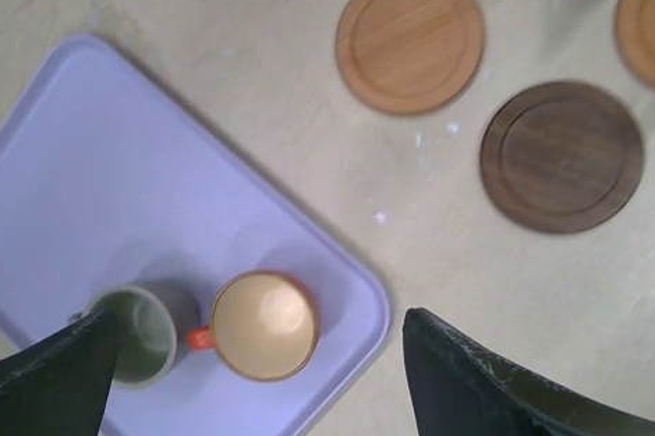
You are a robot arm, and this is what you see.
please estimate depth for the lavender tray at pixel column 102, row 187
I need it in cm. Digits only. 39.3
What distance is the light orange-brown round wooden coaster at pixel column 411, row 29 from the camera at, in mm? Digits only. 334
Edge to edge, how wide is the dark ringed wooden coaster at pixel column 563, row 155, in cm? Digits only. 9.0
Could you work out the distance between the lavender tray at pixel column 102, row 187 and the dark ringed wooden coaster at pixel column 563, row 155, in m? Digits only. 0.307
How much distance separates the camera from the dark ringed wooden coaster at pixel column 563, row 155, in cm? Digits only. 31.7
